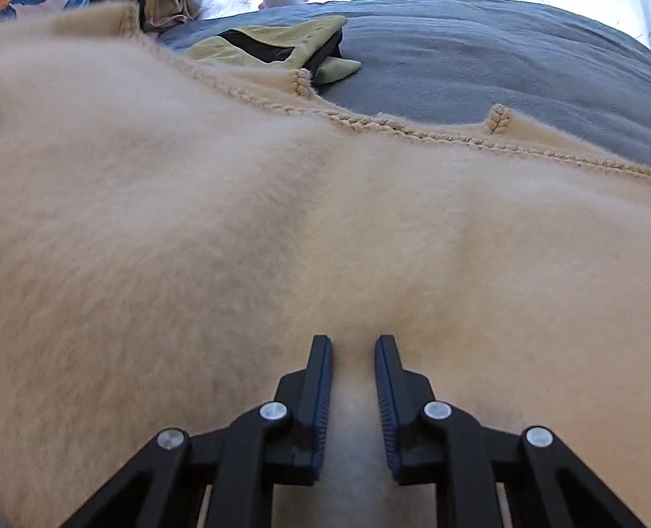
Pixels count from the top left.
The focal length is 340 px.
<question>If you measured from the camera, would the point at (412, 182) or the point at (392, 103) be closer?
[A] the point at (392, 103) [B] the point at (412, 182)</question>
<answer>[B]</answer>
<question>The point at (498, 98) — depth?
[A] 29 cm [B] 15 cm [C] 8 cm</question>
<answer>[A]</answer>
<question>Can you tell me which is farther away, the point at (631, 165) or the point at (475, 343)?
[A] the point at (475, 343) [B] the point at (631, 165)</question>
<answer>[B]</answer>
<question>Can you measure the point at (392, 103) to the point at (412, 182)?
[A] 10 cm [B] 6 cm [C] 17 cm [D] 29 cm</question>
<answer>[C]</answer>
<question>distance from camera to the point at (538, 290)?
[A] 12 cm [B] 3 cm [C] 6 cm</question>
<answer>[A]</answer>
